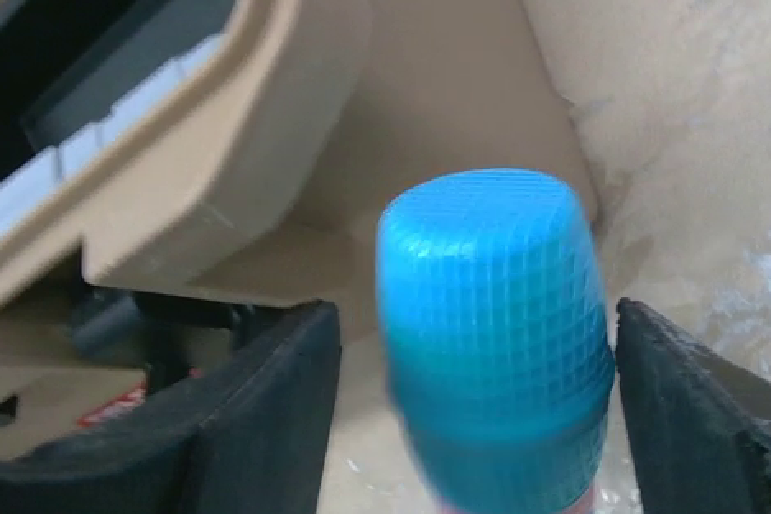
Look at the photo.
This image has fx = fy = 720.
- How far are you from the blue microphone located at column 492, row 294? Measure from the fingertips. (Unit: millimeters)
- 35 millimeters
